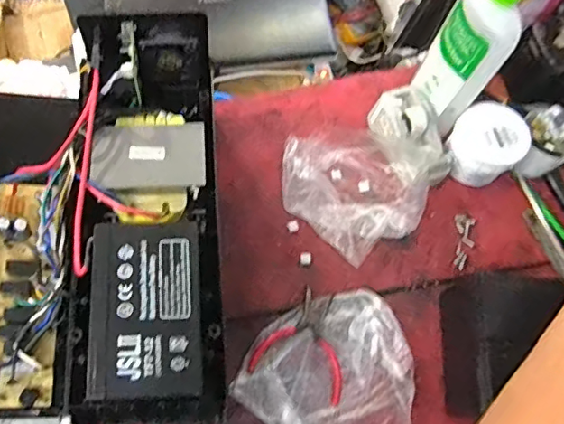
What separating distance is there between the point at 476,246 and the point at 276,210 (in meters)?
0.23

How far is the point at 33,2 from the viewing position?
2.610 feet

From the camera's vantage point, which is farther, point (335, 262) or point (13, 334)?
point (335, 262)

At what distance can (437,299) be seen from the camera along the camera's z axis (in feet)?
1.97

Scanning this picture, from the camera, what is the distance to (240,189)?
61.8cm

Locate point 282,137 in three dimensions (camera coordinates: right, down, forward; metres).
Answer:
(-0.003, -0.092, 0.659)

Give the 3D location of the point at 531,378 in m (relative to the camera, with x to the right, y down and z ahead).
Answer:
(0.180, 0.123, 0.419)

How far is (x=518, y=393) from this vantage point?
41.7cm

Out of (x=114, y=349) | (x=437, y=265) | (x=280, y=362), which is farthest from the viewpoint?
(x=437, y=265)

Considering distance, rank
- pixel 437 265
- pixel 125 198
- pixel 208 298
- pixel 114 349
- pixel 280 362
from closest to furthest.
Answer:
pixel 114 349 → pixel 208 298 → pixel 125 198 → pixel 280 362 → pixel 437 265

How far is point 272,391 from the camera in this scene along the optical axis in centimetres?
53.7

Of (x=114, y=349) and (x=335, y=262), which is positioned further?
(x=335, y=262)

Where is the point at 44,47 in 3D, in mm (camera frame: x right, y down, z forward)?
(-378, -261, 780)

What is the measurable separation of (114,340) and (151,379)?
4.4cm

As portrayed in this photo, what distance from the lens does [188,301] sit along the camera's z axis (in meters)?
0.43

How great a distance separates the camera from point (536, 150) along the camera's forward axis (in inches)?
25.53

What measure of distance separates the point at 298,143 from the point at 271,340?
0.23 metres

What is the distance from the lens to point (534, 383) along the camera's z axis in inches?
16.25

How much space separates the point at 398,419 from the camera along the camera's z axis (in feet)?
1.78

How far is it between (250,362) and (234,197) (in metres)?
0.19

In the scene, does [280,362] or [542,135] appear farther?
[542,135]

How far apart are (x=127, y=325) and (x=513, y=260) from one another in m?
0.43

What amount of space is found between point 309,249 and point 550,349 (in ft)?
0.82
